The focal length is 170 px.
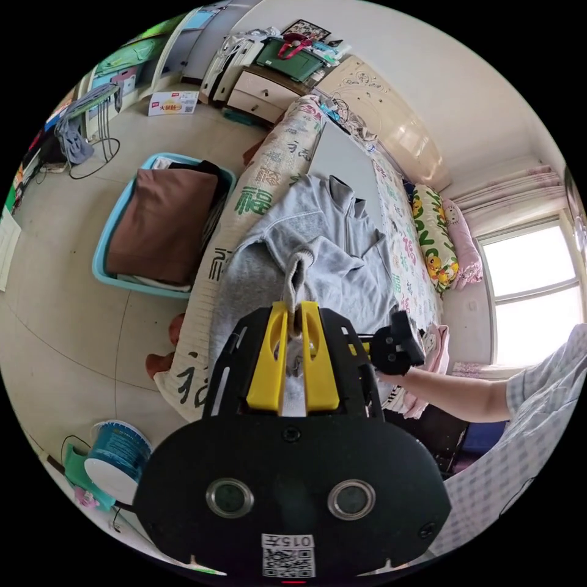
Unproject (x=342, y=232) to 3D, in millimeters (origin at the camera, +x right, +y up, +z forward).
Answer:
(158, 224, 536)

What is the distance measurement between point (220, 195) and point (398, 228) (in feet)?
3.333

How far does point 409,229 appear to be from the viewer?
110.6 centimetres

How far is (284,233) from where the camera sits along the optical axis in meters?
0.402

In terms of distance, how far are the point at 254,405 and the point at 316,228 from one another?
1.593 ft

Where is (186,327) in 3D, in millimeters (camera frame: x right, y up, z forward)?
(-215, -56, 299)

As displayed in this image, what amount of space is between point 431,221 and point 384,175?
61.5 cm

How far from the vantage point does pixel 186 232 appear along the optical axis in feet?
1.423

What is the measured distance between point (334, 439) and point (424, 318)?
1.270 metres

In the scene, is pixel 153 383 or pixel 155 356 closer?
pixel 155 356

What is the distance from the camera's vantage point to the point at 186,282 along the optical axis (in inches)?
17.82

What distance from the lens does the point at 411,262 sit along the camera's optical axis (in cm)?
96.4

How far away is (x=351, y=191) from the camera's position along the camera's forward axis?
0.522 meters

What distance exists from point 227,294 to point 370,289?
46.9cm

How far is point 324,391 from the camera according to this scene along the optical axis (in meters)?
0.066

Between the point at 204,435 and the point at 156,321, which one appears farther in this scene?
the point at 156,321

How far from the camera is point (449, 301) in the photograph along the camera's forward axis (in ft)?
4.769

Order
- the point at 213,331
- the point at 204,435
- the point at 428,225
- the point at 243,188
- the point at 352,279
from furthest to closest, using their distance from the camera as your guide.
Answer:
the point at 428,225, the point at 352,279, the point at 243,188, the point at 213,331, the point at 204,435

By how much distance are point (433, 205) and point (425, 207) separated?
0.128m

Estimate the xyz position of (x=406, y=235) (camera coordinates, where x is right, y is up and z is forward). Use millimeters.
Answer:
(793, 449, 1016)

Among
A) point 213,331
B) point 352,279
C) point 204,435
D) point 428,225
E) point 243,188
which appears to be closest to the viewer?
point 204,435

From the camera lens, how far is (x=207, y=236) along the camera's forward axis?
49.9cm
